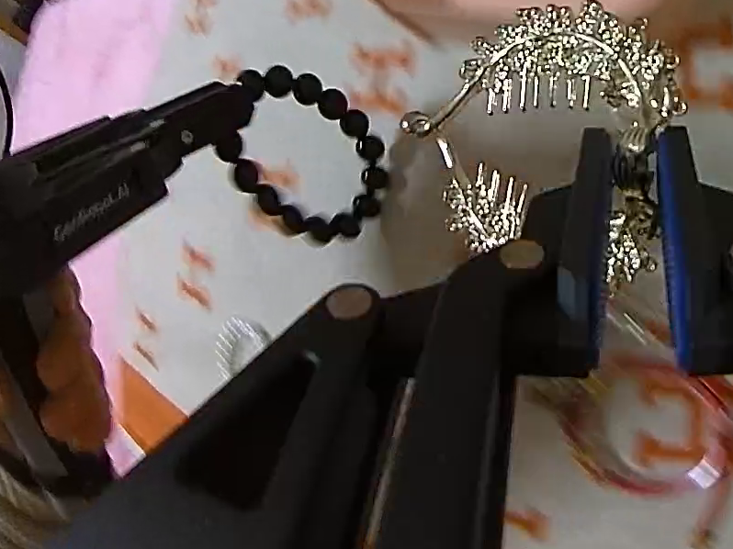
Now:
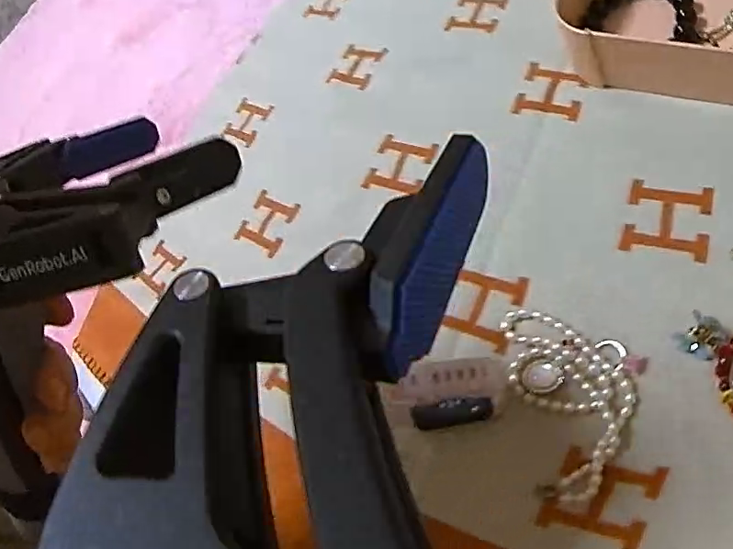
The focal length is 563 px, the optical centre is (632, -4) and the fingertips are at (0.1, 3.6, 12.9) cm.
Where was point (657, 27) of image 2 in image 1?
out of view
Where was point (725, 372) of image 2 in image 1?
[572, 425]
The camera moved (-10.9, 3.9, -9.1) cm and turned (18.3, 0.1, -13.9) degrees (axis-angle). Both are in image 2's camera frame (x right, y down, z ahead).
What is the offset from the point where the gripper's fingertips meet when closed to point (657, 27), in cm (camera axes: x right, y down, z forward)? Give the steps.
Match in image 1: out of view, so can't triangulate
Depth ≈ 38.7 cm
Right of the camera = (x - centre x) × depth / focal length = (657 - 632) × 38.7 / 563 = 1.7 cm
Down from the camera = (y - centre y) × depth / focal length = (27 - (-4)) × 38.7 / 563 = 2.1 cm
Offset = (right, down, depth) - fingertips = (1.7, 2.1, 38.7) - (0.1, 3.6, 12.9) = (1.6, -1.5, 25.8) cm
If I closed now, would that point be between the fingertips? no
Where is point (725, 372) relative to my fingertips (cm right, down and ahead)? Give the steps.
Match in image 1: (572, 425)
Lens distortion: too large to triangulate
Depth ≈ 20.3 cm
Right of the camera ≈ 4.0 cm
Down from the camera ≈ 16.3 cm
Offset = (right, down, depth) - fingertips = (4.0, 16.3, 20.3) - (0.1, 3.6, 12.9) = (3.9, 12.7, 7.4) cm
If I closed now, would that point be between the fingertips? no
